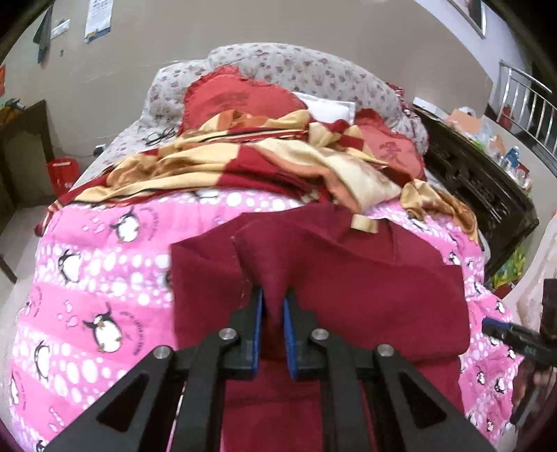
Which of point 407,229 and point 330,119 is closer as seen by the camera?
point 407,229

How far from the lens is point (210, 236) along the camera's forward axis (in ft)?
0.740

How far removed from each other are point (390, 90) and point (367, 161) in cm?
73.7

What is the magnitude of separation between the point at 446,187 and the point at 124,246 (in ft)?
4.574

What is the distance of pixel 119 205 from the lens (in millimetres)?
250

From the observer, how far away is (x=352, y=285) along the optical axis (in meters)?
0.175

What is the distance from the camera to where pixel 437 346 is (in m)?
0.174

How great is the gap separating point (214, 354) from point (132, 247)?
0.693 feet

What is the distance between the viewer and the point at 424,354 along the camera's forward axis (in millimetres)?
173

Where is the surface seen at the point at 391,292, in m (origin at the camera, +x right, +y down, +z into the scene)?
(0.128, 0.057, 0.193)

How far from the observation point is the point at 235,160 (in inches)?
11.88

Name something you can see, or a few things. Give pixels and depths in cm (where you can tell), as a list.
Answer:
- steel stair railing (522,90)
- padded floral headboard (296,66): 61.3 cm
- white pillow (331,107): 65.3 cm
- bed (104,278): 19.5 cm
- crumpled red-and-gold blanket (243,163): 29.8 cm
- dark carved wooden cabinet (480,194)

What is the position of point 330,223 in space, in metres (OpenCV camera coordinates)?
(0.076, -0.018, 0.254)

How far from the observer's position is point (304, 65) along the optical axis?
615mm

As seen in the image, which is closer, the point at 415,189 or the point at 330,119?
the point at 415,189

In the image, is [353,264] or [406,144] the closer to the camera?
[353,264]

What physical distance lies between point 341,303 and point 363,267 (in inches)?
1.73

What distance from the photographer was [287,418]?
0.478ft
